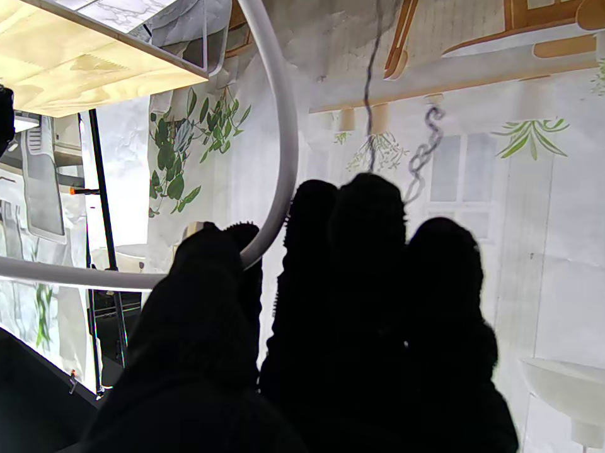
Operator: how far the surface at (x=167, y=262) from the surface at (x=343, y=119)
(1) 34.8 cm (2) 59.7 cm
Robot: 2
Operator: If you measured from the camera, would the surface at (x=600, y=310) or the surface at (x=343, y=119) be closer?
(1) the surface at (x=343, y=119) (2) the surface at (x=600, y=310)
Robot: 2
Operator: If you stretched a string from the surface at (x=518, y=216) straight to the surface at (x=600, y=310), how long would it be?
(1) 13.6 cm (2) 36.9 cm (3) 60.8 cm (4) 22.4 cm
Robot: 1
Operator: Estimate the distance from the camera to the surface at (x=518, y=216).
(1) 72.1 cm (2) 44.9 cm (3) 28.0 cm
Robot: 2
Operator: How far back from the lens is the surface at (x=188, y=89)?
(1) 168.3 cm (2) 323.2 cm (3) 87.6 cm
Robot: 3
Operator: Estimate how far from the lens the surface at (x=167, y=262) is.
(1) 149.5 cm (2) 90.6 cm (3) 406.4 cm (4) 246.5 cm
Robot: 2
Operator: is the surface at (x=387, y=77) further away than 30 cm from cam
(1) No (2) Yes
Robot: 2
Operator: depth from camera for the surface at (x=564, y=103)
(1) 67.4 cm (2) 43.8 cm
Robot: 2
